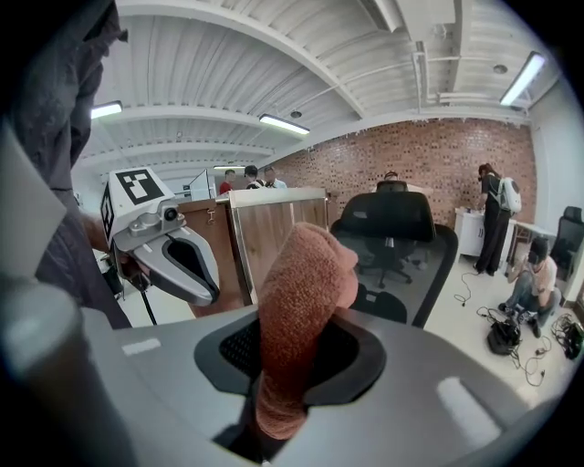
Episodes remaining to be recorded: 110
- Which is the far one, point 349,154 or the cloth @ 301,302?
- point 349,154
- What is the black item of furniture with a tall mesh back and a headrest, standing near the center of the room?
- An office chair
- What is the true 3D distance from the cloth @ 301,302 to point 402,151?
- 10.7 ft
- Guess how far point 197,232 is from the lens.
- 1.6 ft
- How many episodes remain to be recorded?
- 110 episodes
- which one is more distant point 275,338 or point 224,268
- point 224,268
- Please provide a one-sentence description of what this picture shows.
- A wide-angle view from a gripper holding a pinkish-brown cloth item shows a bright room with a brick-patterned wall, a dark office chair, wooden furniture, several people and another gripper device bearing a black-and-white marker.
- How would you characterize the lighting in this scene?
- Bright indoor lighting
